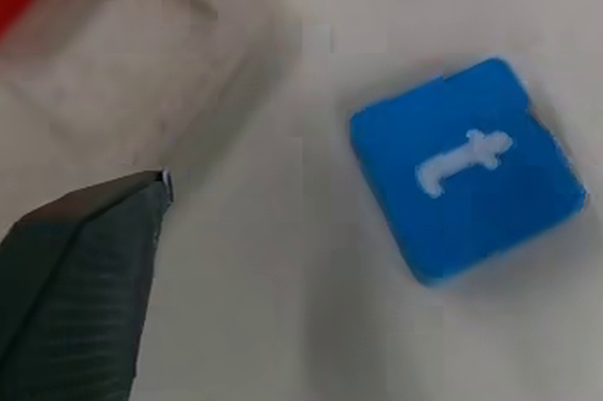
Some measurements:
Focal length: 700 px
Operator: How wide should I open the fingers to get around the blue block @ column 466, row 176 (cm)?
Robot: 3.4 cm
